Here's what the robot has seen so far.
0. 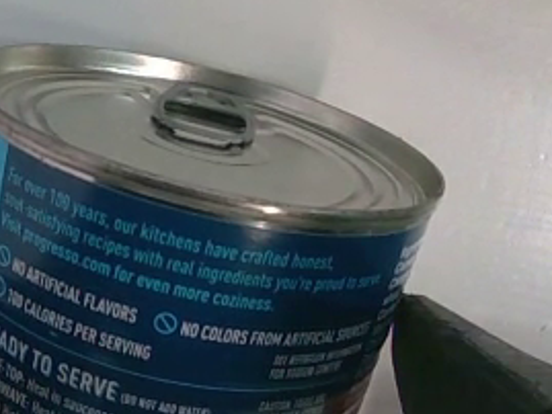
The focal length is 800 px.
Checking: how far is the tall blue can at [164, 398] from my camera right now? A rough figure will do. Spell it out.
Four inches
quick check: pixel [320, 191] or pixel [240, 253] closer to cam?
Pixel [240, 253]
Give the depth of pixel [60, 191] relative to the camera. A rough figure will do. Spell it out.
Four inches
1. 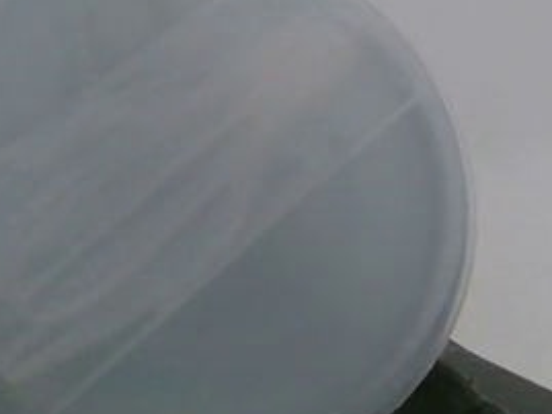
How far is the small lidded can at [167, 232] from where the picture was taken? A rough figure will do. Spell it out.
Four inches
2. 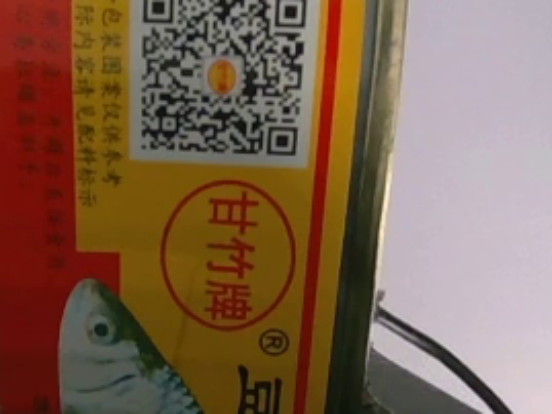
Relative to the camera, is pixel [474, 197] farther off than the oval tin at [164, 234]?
Yes
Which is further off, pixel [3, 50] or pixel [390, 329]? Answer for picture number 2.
Pixel [390, 329]
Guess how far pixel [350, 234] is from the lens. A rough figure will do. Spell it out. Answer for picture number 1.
Four inches
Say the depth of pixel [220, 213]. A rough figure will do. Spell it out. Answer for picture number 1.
Four inches
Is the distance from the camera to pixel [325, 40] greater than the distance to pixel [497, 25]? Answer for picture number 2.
No
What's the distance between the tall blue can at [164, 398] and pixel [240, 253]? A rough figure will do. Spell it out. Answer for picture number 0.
One inch
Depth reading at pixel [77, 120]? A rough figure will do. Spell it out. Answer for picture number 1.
Four inches
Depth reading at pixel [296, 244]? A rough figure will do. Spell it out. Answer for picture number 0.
Four inches
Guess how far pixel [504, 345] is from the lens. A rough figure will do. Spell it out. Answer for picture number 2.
Twenty-seven inches
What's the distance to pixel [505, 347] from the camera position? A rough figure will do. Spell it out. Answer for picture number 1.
Seven inches
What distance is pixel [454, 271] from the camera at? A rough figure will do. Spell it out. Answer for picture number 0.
Eight inches
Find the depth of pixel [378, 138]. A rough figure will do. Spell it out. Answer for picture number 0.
Seven inches
